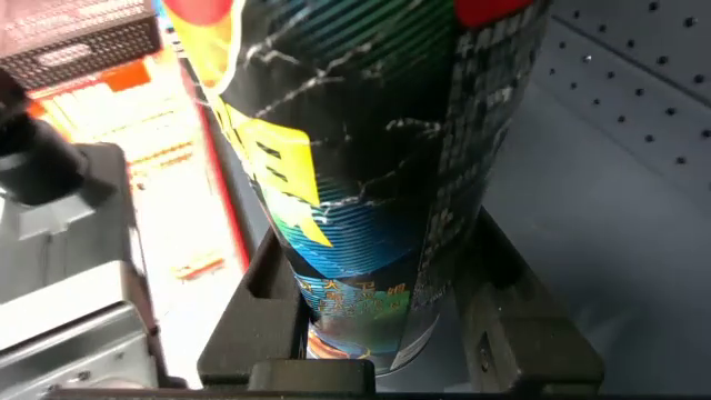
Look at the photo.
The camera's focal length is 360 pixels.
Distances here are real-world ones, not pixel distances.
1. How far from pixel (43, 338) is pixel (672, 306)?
19.7 inches
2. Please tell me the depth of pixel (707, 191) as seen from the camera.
9.2 inches
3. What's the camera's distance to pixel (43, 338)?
13.4 inches
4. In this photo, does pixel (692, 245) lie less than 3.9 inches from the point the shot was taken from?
no
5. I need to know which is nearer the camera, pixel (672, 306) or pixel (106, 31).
pixel (672, 306)
